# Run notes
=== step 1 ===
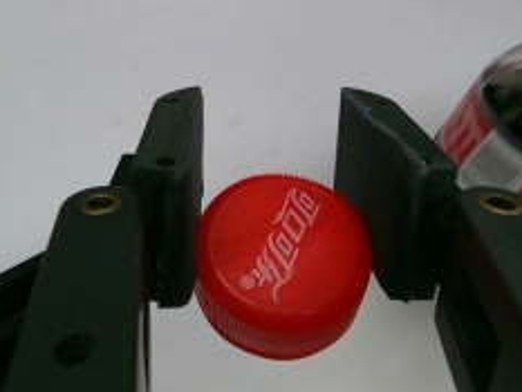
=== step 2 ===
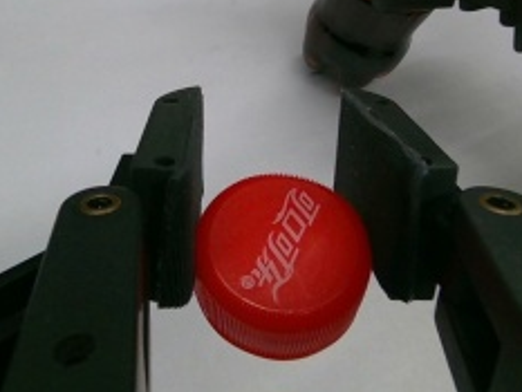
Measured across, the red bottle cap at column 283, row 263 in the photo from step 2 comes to 1.2 inches.
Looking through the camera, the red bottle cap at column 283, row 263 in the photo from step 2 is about 3.3 inches away.
